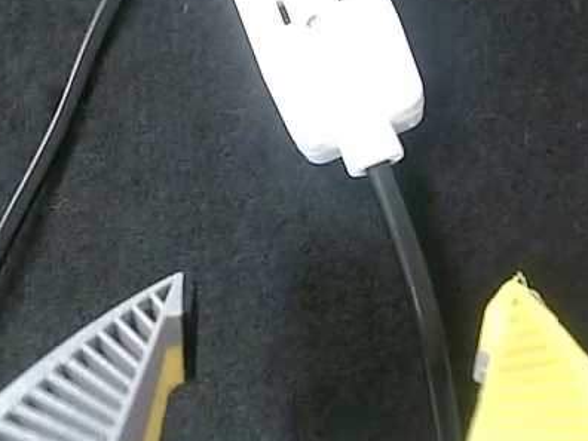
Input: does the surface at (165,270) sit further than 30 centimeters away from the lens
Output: No.
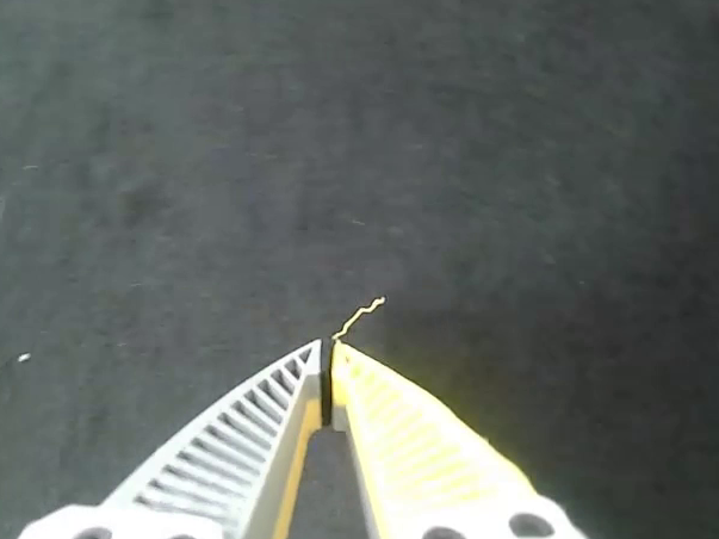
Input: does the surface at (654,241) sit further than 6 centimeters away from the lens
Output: Yes.
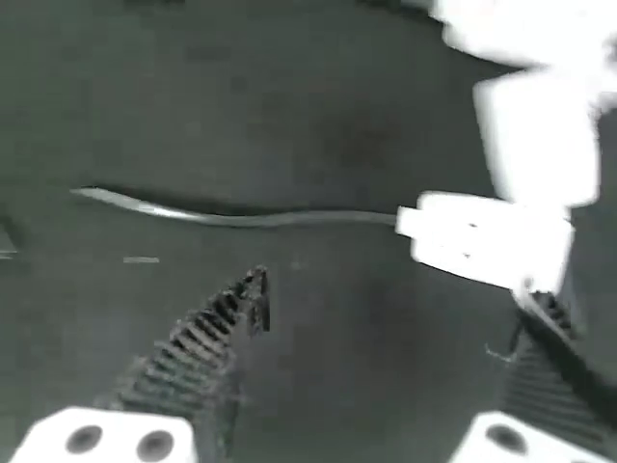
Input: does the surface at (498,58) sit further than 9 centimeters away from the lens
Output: Yes.
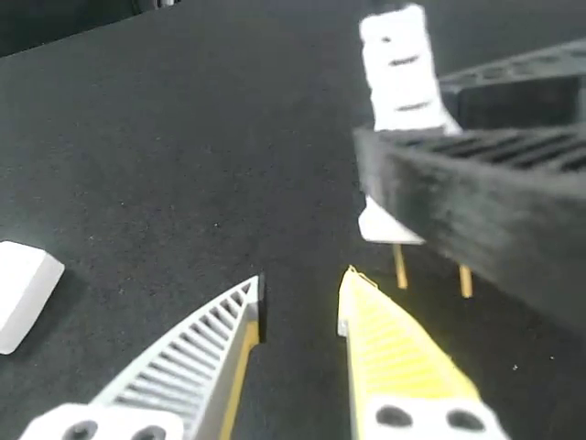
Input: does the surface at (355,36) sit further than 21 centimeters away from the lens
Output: Yes.
